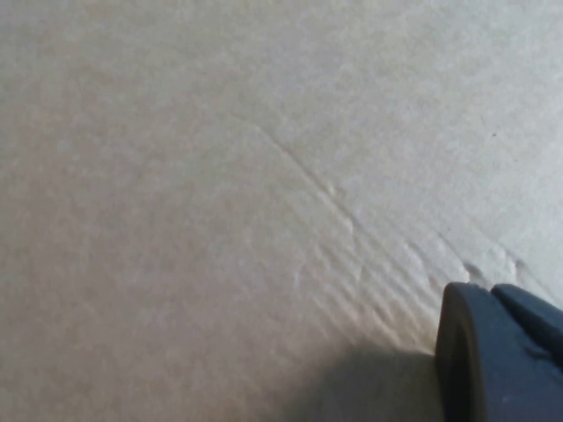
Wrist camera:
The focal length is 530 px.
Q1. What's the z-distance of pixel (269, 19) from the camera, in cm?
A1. Around 15.7 centimeters

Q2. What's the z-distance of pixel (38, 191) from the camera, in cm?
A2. Around 11.9 centimeters

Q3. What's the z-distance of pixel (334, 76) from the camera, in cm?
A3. Around 15.2 centimeters

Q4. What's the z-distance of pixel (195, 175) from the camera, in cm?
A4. Around 12.9 centimeters

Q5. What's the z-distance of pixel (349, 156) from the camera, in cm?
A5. Around 14.1 centimeters

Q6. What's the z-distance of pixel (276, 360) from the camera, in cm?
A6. Around 11.3 centimeters

